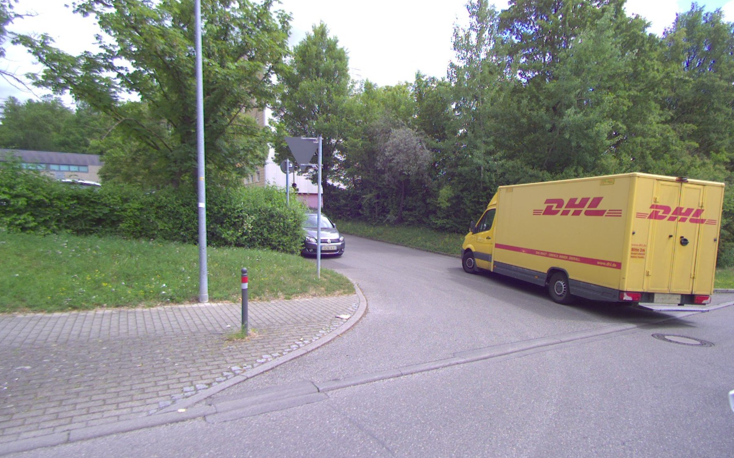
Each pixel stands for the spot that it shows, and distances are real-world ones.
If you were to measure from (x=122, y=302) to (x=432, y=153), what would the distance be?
1532cm

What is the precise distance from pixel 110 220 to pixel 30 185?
5.46 feet

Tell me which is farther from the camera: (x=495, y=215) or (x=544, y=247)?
(x=495, y=215)

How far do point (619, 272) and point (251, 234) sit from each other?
348 inches

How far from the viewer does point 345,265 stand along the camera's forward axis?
497 inches

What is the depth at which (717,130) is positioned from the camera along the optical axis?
2199 centimetres

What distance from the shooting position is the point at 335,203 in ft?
93.6

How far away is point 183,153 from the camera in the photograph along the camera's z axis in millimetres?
9677

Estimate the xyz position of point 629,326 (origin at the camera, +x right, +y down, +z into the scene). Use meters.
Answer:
(4.60, 1.64, 7.05)

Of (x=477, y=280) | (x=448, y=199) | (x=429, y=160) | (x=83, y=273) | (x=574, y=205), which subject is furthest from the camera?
(x=429, y=160)

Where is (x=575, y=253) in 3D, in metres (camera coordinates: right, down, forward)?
(4.37, 0.50, 8.42)

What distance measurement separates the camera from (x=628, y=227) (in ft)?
23.6

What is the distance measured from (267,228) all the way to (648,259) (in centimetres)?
908

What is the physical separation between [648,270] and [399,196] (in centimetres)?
1605

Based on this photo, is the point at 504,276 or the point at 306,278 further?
the point at 504,276

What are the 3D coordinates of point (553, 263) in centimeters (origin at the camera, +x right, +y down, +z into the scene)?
(420, 74, 904)

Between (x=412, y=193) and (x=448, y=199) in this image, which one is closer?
(x=448, y=199)

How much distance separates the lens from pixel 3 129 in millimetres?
76172

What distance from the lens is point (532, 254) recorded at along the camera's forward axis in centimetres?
984

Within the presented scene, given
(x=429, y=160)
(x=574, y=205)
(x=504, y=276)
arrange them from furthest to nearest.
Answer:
(x=429, y=160)
(x=504, y=276)
(x=574, y=205)

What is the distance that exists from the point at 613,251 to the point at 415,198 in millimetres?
14677

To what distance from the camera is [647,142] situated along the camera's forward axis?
633 inches

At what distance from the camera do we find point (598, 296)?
775cm
